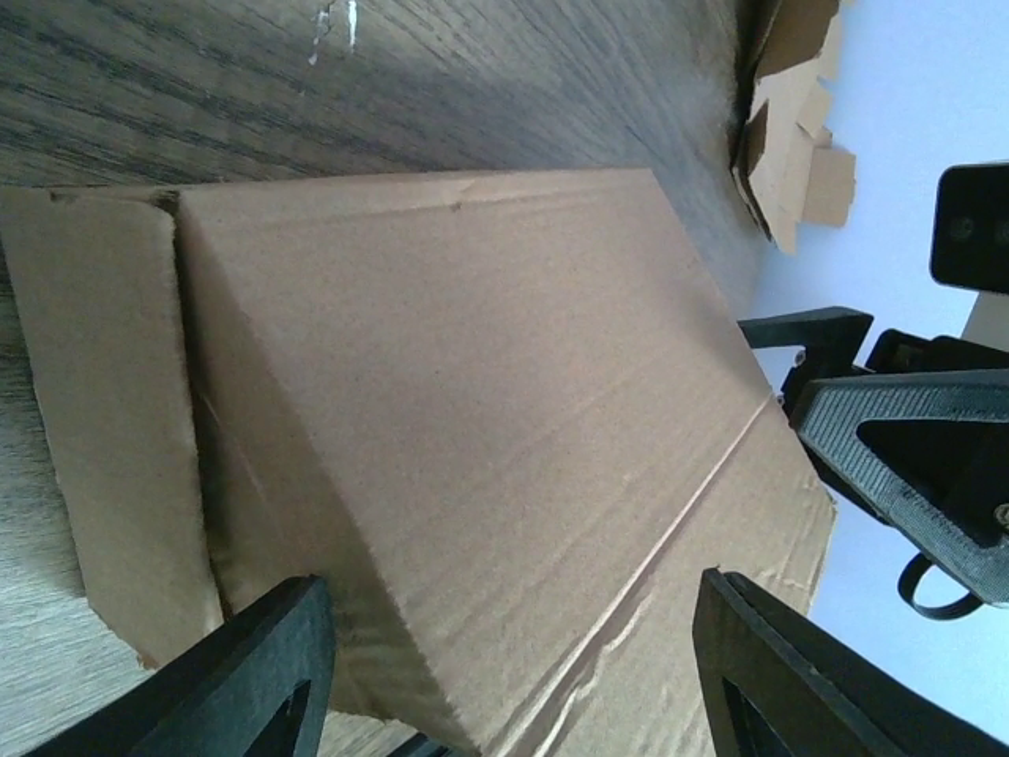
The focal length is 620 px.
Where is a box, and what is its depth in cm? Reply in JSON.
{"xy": [470, 398], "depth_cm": 10.9}
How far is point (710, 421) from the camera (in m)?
0.172
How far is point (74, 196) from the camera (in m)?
0.091
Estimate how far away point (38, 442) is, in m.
0.123
